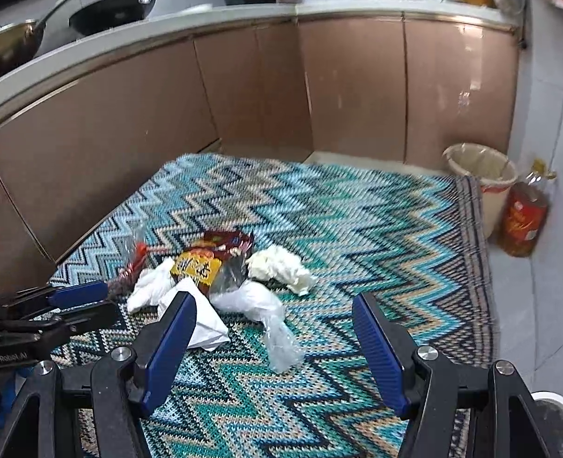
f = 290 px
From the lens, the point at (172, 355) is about 0.086 m away.
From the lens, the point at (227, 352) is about 0.247 m away.
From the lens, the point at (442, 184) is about 0.375 m away.
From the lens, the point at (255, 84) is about 0.879 m away.
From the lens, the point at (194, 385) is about 0.223 m away.
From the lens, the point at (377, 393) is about 0.195 m away.
